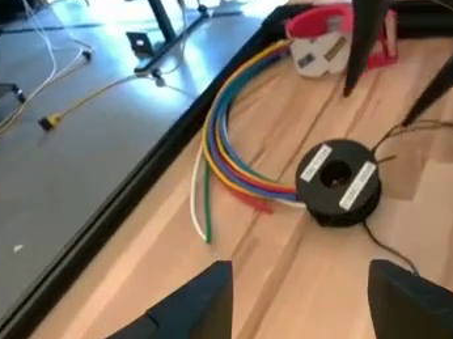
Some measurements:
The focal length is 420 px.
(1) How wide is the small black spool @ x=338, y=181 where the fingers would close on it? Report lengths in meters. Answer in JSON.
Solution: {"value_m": 0.067}
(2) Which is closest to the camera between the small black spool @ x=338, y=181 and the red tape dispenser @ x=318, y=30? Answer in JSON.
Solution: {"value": "small black spool"}
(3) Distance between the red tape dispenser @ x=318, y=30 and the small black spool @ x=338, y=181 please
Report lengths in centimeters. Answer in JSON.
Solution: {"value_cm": 27.5}
